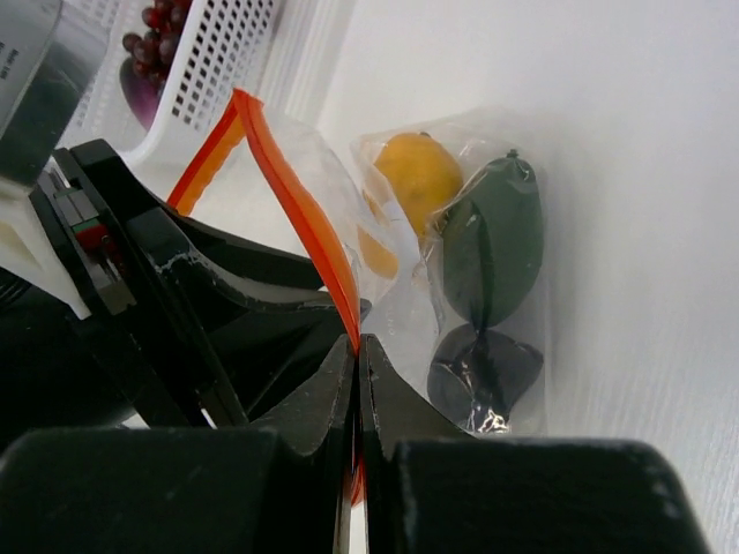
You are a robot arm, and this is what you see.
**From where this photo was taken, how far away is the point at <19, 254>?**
11.8 cm

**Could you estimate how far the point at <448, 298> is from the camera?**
28.0 cm

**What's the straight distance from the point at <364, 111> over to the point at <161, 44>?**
21.8 cm

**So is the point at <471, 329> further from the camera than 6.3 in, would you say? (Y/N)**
Y

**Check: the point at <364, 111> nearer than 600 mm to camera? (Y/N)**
Y

